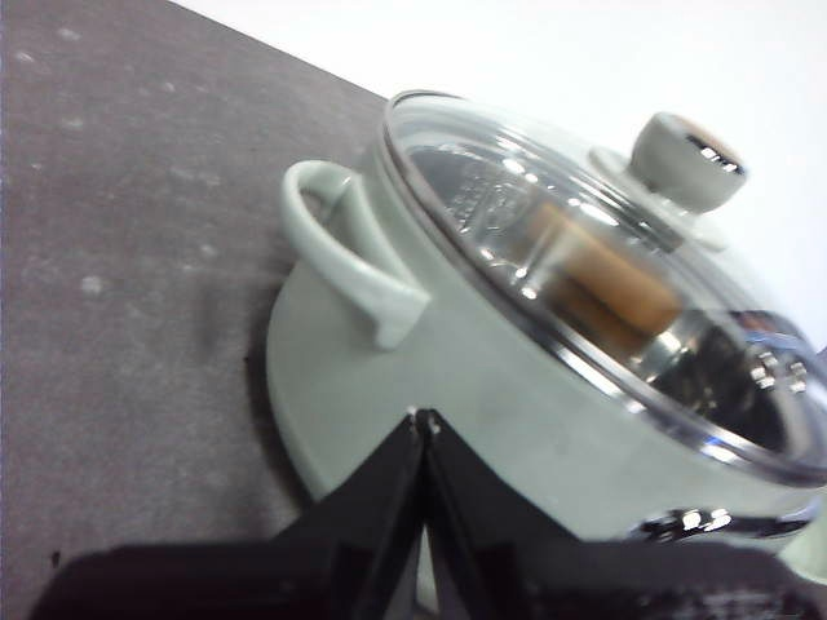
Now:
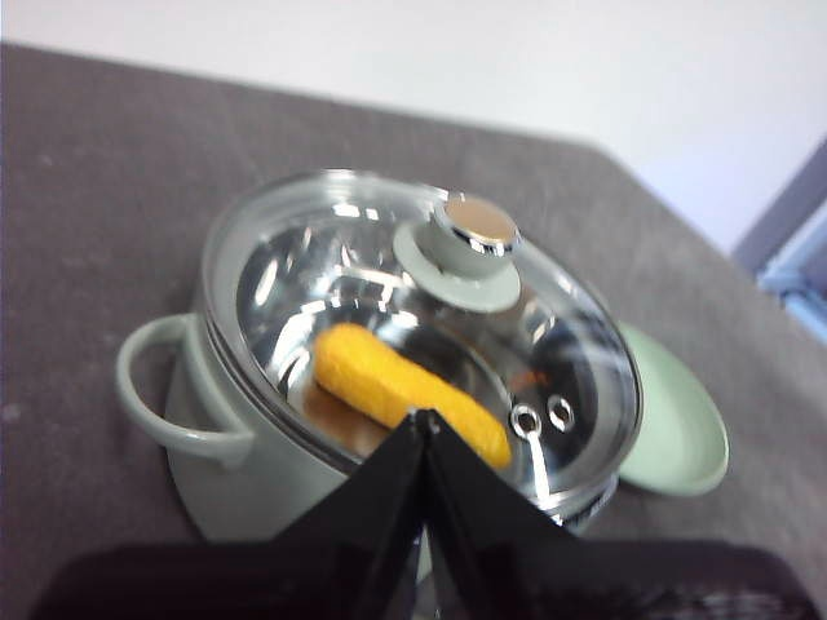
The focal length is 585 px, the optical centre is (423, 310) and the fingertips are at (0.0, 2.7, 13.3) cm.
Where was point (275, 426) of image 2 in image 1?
[467, 284]
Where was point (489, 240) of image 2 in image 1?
[726, 154]
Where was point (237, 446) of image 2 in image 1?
[405, 306]
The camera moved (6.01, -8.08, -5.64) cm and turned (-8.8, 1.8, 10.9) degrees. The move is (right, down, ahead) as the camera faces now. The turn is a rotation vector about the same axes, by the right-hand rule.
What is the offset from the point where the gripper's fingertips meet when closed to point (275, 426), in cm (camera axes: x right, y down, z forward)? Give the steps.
Match in image 1: (467, 284)
Lens distortion: small
Without the rotation = (467, 284) rotated by (8.8, -1.8, -10.9) degrees = (435, 187)
Shift in y = 187 - 426 = -239 px
Pixels from centre = 187 - 310 = -123 px
Depth = (focal length × move down - pixels from centre × move ahead) / shift = (585 × (-8.08) - (-123) × (-5.64)) / (-239) = (-4726.8 - 693.72) / (-239) = -5420.52 / (-239) = 22.7 cm
Right of the camera = (x - centre x) × depth / focal length = (275 - 423) × 22.7 / 585 = -5.7 cm
Down from the camera = (y - centre y) × depth / focal length = (426 - 310) × 22.7 / 585 = 4.5 cm
Offset = (right, down, depth) - fingertips = (-5.7, 4.5, 22.7) - (0.0, 2.7, 13.3) = (-5.7, 1.8, 9.4) cm
If I closed now, would that point be between the fingertips? no
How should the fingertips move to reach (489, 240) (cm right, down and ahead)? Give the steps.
Match in image 1: (726, 154)
Lens distortion: small
Without the rotation = (726, 154) rotated by (8.8, -1.8, -10.9) degrees = (676, 0)
Shift in y = 0 - 240 = -240 px
Pixels from centre = 0 - 310 = -310 px
Depth = (focal length × move down - pixels from centre × move ahead) / shift = (585 × (-8.08) - (-310) × (-5.64)) / (-240) = (-4726.8 - 1748.4) / (-240) = -6475.2 / (-240) = 27.0 cm
Right of the camera = (x - centre x) × depth / focal length = (489 - 423) × 27.0 / 585 = 3.0 cm
Down from the camera = (y - centre y) × depth / focal length = (240 - 310) × 27.0 / 585 = -3.2 cm
Offset = (right, down, depth) - fingertips = (3.0, -3.2, 27.0) - (0.0, 2.7, 13.3) = (3.0, -5.9, 13.7) cm
If I closed now, would that point be between the fingertips? no
